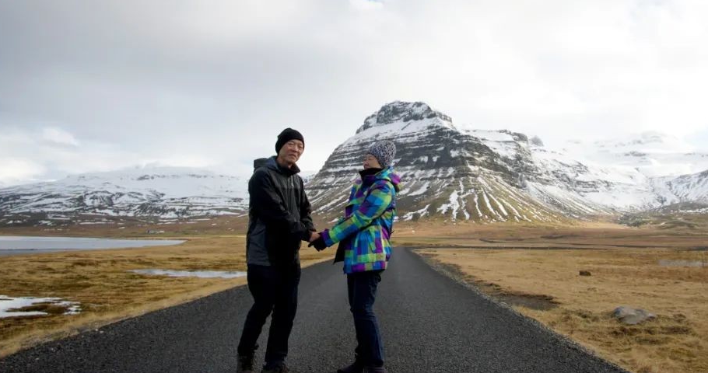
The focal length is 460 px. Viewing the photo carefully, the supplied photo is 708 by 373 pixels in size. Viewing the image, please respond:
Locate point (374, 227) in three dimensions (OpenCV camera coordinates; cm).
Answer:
(28, 56, 626)

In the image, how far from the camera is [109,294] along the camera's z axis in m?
22.5

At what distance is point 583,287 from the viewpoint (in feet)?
79.8

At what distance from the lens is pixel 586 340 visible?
1100cm

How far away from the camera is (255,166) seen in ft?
22.2

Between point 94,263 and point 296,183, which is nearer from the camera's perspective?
point 296,183

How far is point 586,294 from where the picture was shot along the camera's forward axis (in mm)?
21148

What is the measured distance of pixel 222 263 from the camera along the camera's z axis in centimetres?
4723

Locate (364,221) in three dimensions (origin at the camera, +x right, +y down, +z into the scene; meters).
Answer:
(0.14, 0.47, 6.12)

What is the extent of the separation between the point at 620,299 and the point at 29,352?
2038cm

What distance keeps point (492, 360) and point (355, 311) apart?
3.01 m

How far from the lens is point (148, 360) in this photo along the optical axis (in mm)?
7473

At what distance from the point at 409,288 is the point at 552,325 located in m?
7.50

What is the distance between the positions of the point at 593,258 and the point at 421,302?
150 feet

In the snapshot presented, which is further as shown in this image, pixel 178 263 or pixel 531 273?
pixel 178 263

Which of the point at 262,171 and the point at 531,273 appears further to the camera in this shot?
the point at 531,273

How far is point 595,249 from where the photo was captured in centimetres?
7406

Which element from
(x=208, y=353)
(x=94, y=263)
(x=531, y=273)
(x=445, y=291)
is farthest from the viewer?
(x=94, y=263)

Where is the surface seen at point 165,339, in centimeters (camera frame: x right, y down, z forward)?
(-370, 302, 914)

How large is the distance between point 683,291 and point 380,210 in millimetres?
23154

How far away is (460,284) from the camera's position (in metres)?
22.8

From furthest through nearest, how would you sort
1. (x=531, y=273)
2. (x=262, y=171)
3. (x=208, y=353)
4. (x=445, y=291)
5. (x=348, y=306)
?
1. (x=531, y=273)
2. (x=445, y=291)
3. (x=348, y=306)
4. (x=208, y=353)
5. (x=262, y=171)

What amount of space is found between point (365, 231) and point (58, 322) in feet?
42.7
